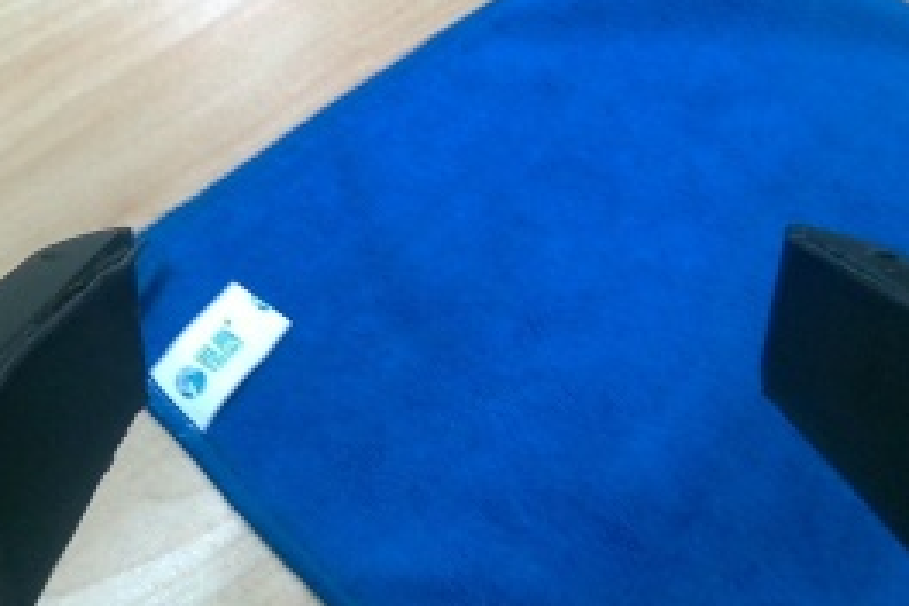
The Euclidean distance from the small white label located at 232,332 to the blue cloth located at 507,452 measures 77 millimetres.
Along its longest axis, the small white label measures 33 millimetres.
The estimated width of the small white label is 20 millimetres.
